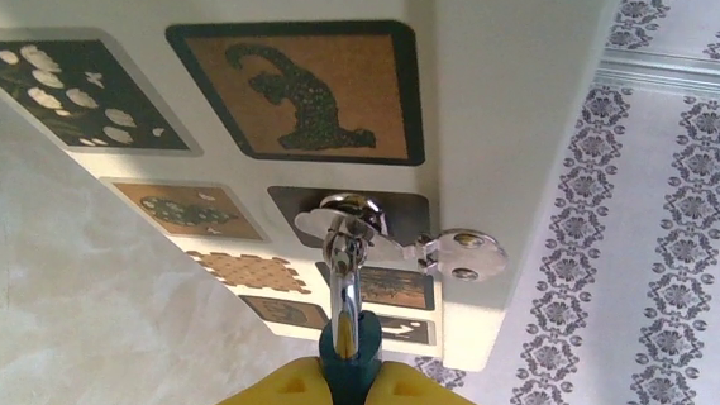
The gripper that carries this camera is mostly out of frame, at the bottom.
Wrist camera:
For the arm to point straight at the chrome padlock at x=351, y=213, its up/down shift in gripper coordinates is 0.033 metres up.
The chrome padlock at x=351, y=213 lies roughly 0.034 metres from the fingertips.
